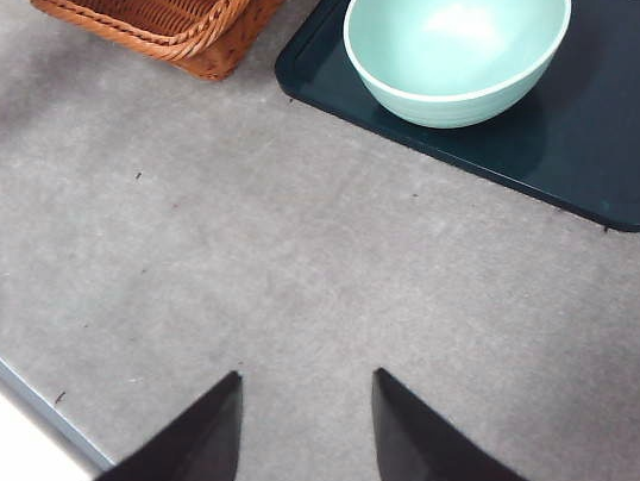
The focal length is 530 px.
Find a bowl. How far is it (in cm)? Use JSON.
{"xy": [446, 49], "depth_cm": 35.1}
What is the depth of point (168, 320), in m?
0.332
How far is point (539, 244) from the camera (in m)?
0.293
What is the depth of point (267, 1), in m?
0.387
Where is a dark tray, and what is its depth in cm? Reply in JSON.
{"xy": [587, 144], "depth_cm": 30.5}
